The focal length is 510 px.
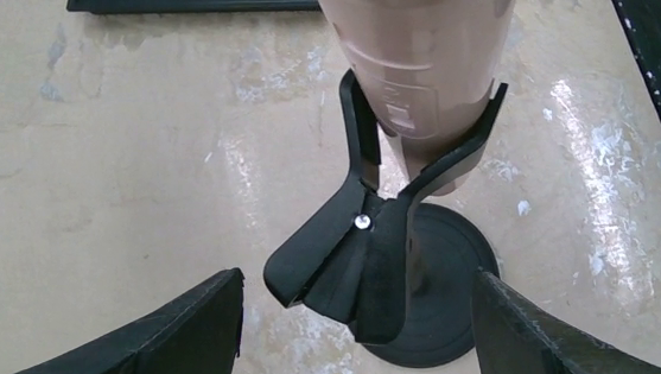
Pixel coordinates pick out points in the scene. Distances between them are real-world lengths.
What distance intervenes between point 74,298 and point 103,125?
0.454ft

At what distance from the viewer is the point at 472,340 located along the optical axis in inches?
12.62

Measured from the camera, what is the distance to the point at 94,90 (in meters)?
0.444

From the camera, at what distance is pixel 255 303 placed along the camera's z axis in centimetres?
36.8

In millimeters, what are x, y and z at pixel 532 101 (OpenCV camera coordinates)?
(146, -62, 356)

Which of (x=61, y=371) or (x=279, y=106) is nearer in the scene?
(x=61, y=371)

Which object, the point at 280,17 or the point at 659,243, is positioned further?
the point at 280,17

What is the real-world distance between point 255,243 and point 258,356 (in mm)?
79

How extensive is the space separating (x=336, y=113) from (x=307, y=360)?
0.590 feet

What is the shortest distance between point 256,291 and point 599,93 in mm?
283

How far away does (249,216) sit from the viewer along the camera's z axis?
385 mm

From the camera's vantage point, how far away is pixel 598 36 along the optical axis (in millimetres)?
356

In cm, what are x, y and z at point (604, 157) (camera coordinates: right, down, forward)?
(18.9, -2.1, 33.5)

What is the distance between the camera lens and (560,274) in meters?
0.323

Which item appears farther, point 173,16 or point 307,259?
point 173,16

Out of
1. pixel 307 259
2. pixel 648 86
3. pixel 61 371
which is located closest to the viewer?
pixel 61 371

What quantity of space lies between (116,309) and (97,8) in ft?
0.794

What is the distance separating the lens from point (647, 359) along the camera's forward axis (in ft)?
0.980

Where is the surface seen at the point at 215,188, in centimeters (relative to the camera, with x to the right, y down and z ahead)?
(-8.6, 0.1, 39.7)

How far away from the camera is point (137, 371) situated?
0.284ft

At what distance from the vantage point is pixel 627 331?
0.305m

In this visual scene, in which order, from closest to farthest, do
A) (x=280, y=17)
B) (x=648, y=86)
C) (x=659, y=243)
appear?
1. (x=659, y=243)
2. (x=648, y=86)
3. (x=280, y=17)

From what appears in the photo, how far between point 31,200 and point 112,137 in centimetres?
8.2
